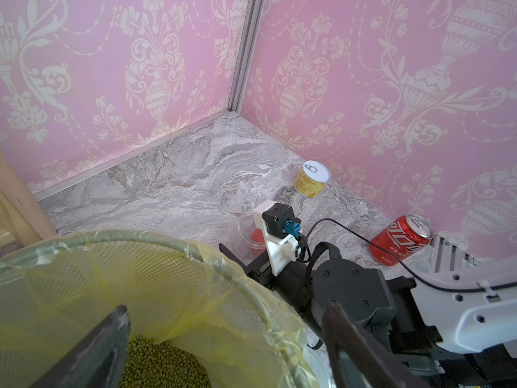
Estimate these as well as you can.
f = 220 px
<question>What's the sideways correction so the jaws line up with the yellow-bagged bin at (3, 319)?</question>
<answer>Approximately 13.6 cm to the left.</answer>
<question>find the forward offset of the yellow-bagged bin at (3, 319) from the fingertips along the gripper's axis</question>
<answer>Approx. 2.3 cm.</answer>
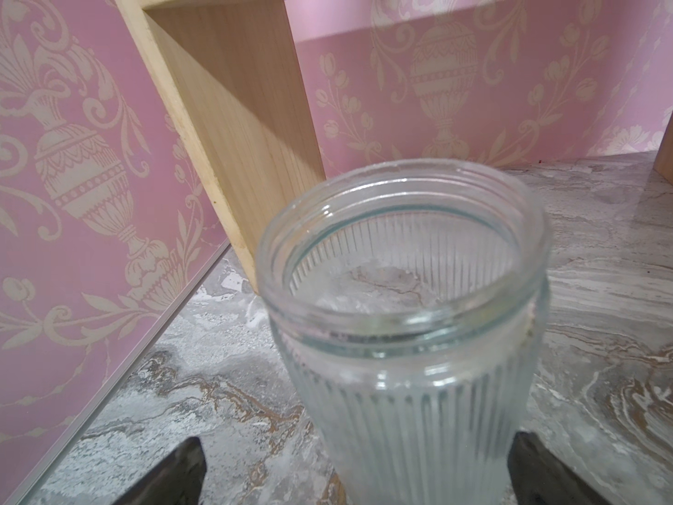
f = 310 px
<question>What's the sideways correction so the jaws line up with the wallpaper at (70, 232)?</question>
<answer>Approximately 26.5 cm to the left.</answer>
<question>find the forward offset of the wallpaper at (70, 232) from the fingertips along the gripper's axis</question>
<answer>Approx. 20.9 cm.</answer>
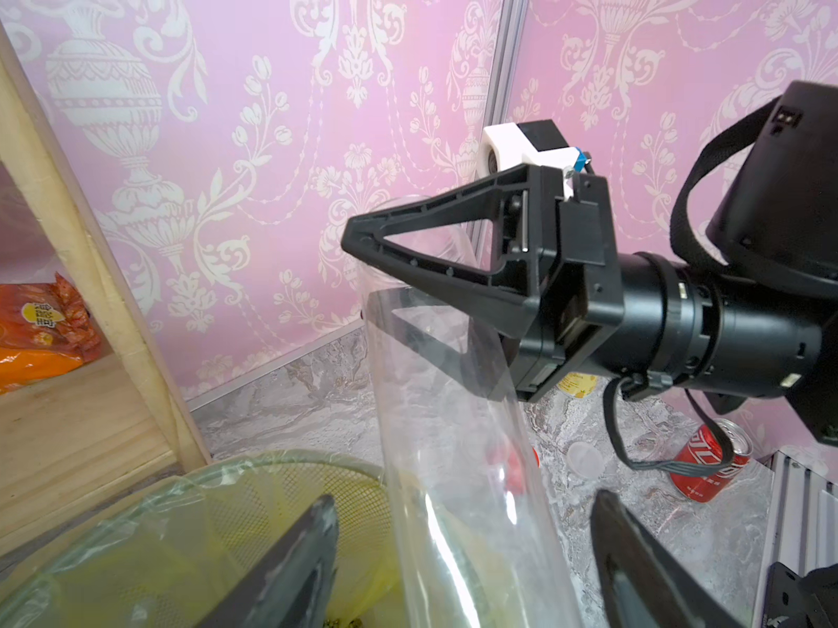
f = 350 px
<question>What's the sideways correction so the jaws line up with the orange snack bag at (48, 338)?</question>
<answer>Approximately 34.4 cm to the left.</answer>
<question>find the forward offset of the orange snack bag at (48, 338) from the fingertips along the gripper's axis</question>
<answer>Approx. 18.6 cm.</answer>
